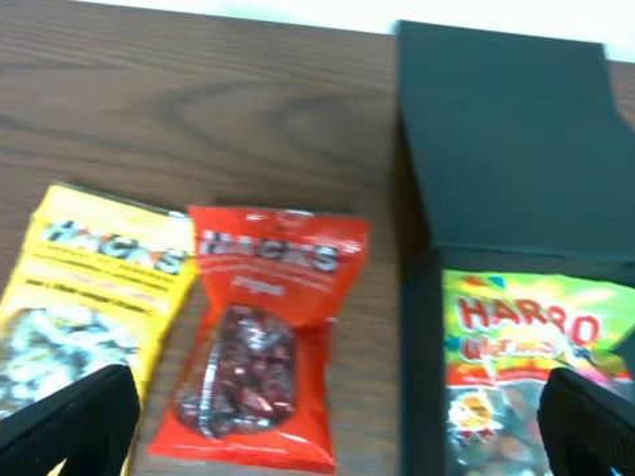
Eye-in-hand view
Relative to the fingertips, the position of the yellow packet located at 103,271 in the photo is higher.
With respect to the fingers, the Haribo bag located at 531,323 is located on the right.
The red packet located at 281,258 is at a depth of 10.6 inches.
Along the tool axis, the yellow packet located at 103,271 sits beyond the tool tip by 6.2 inches.
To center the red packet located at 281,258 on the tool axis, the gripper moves 1.3 inches to the left and 2.3 inches down.
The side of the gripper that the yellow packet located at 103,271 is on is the left.
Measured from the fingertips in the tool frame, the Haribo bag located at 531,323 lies 5.1 inches to the right, 4.0 inches down and 6.3 inches forward.
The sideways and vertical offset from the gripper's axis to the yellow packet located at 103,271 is 5.6 inches to the left and 2.5 inches down.
